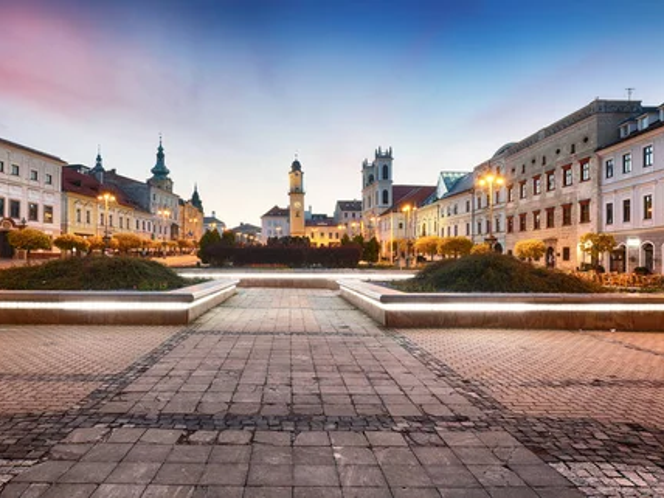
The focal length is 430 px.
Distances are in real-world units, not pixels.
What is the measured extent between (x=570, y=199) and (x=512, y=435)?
41.2m

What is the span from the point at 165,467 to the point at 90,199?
63.2m

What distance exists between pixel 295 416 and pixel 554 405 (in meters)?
3.02

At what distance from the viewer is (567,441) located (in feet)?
14.0

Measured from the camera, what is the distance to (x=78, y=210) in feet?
179

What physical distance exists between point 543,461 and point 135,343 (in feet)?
21.8

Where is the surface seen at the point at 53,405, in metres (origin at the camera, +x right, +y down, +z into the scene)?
(-3.09, 1.74, 4.47)

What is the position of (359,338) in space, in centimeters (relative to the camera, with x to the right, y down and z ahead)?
(50, 180, 870)

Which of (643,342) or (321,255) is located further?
(321,255)

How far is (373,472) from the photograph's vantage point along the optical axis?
11.3 ft

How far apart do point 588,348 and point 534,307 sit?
2060 millimetres

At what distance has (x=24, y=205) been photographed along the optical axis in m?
43.0

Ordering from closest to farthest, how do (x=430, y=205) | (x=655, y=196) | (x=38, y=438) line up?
(x=38, y=438) → (x=655, y=196) → (x=430, y=205)

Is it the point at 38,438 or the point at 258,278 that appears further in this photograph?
the point at 258,278

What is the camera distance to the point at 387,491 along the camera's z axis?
3.16m

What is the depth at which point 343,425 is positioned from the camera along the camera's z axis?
4322 mm

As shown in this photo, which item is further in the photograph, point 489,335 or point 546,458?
point 489,335

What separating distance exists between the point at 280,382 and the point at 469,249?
110 ft

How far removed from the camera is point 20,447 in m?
3.49

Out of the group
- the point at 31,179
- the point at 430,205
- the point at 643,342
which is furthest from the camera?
the point at 430,205

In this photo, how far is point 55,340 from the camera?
7708 mm

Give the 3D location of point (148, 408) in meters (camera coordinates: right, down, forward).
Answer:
(-2.01, 1.74, 4.50)

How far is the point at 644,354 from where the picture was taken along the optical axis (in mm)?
8140
